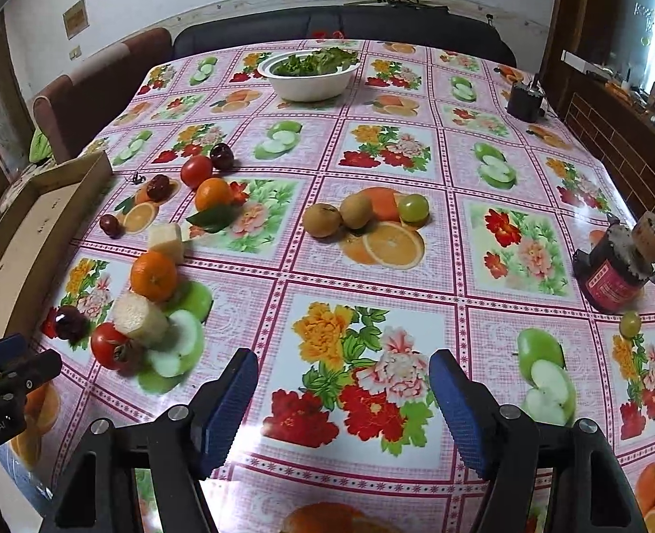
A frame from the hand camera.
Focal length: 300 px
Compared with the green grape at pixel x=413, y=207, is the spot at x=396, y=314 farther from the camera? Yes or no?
No.
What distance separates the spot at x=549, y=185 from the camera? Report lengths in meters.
About 0.256 meters.
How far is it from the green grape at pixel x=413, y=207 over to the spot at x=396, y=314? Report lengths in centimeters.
About 8.8 centimeters.
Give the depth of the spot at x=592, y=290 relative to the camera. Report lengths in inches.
About 6.6 inches.
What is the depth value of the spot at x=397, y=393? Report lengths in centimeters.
About 14.9 centimeters.
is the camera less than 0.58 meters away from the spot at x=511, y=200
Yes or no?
Yes.
